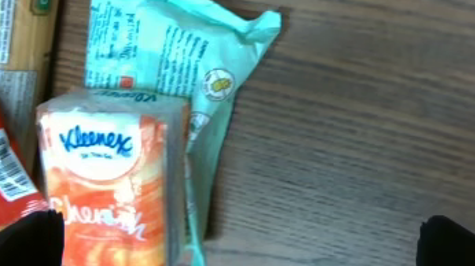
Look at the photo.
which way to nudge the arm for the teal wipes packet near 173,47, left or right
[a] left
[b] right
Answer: [a] left
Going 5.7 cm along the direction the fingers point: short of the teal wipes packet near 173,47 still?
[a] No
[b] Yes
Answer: [b] Yes
